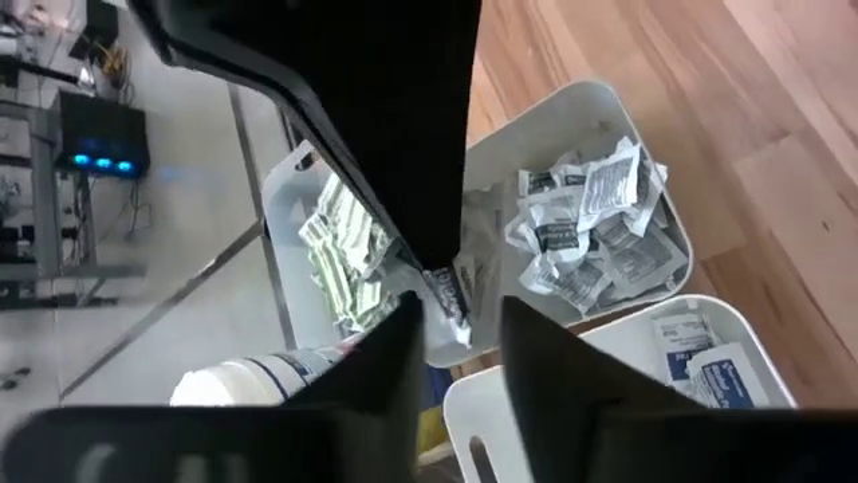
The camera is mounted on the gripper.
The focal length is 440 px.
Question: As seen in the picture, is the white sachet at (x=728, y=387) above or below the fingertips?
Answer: below

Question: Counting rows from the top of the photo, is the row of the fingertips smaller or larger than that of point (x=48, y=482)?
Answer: smaller

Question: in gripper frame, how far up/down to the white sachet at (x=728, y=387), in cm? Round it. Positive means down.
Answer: 12

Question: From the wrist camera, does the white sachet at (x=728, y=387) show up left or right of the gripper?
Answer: right

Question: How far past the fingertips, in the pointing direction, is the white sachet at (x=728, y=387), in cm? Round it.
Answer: 12

